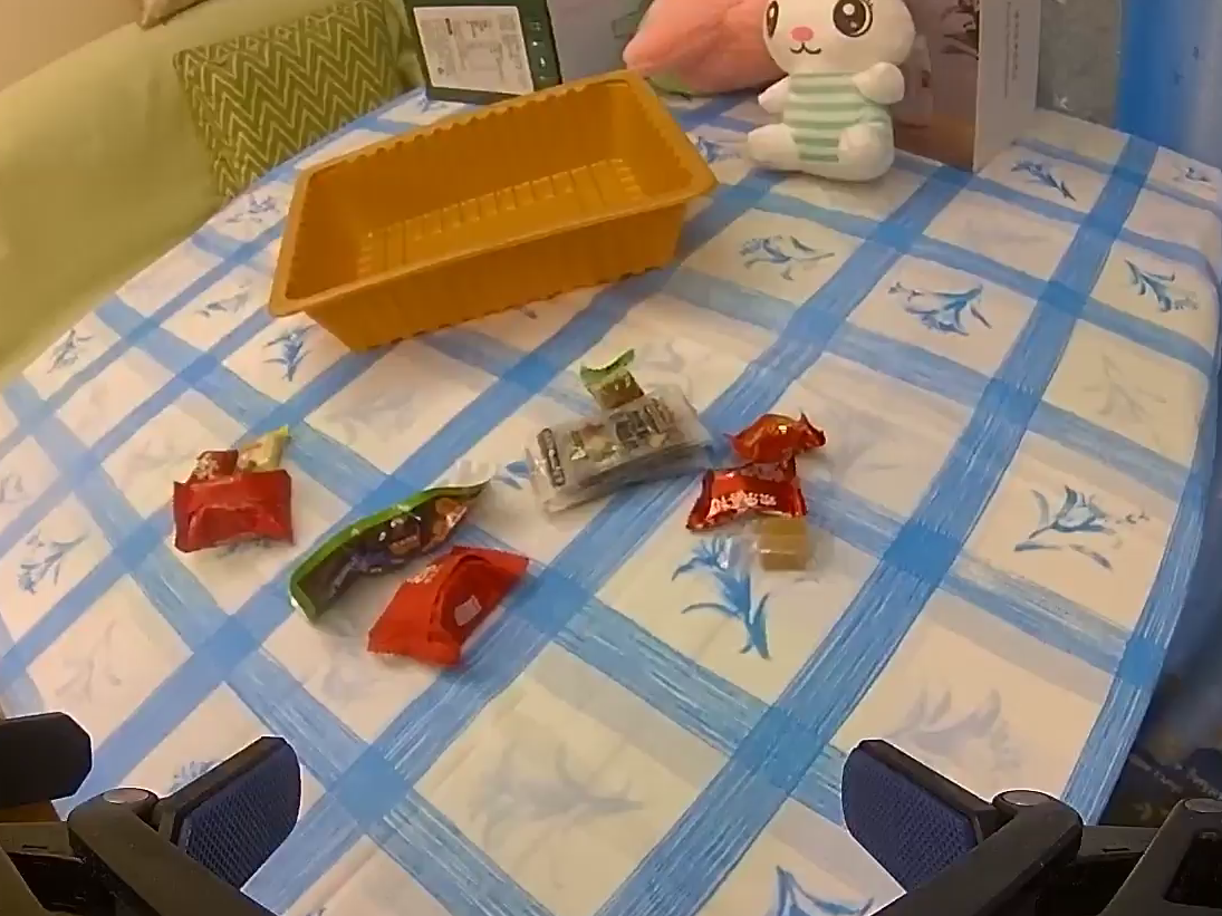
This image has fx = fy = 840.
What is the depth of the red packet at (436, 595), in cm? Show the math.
True size ≈ 3.5 cm
Edges: (411, 577), (476, 625)
Apparent size = √((476 − 411)² + (625 − 577)²) = 81 px
Distance = focal length × true size / apparent size = 840 × 3.5 / 81 = 36.3 cm
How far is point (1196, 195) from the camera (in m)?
0.484
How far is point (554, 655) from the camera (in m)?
0.351
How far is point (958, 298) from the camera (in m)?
0.441
